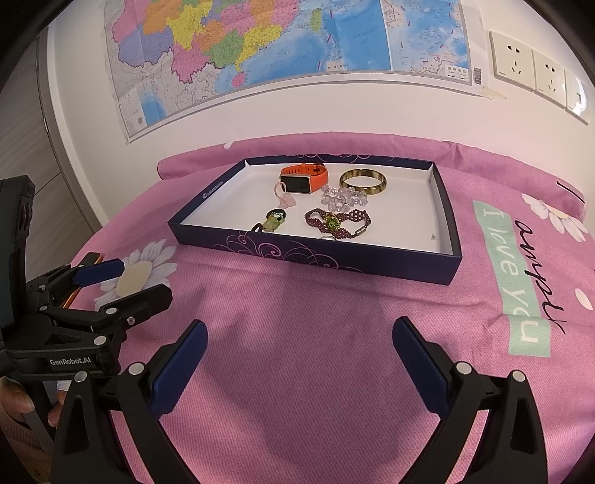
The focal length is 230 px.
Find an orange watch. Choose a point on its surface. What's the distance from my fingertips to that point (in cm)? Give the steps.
Where the fingertips would meet: pixel (300, 320), depth ≈ 12.9 cm
Orange watch: pixel (306, 177), depth ≈ 26.6 cm
Ahead = object depth − fingertip depth = 26.6 − 12.9 = 13.7 cm
Right of the fingertips ≈ 0.9 cm
Down from the fingertips ≈ -13.4 cm
Straight-line distance = √(ahead² + right² + down²) = √(13.7² + 0.9² + (-13.4)²) = 19.2 cm
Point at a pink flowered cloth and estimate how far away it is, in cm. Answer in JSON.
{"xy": [300, 390], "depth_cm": 12.0}
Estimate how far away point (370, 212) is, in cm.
23.4
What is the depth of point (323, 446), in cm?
9.2
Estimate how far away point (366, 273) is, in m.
0.175
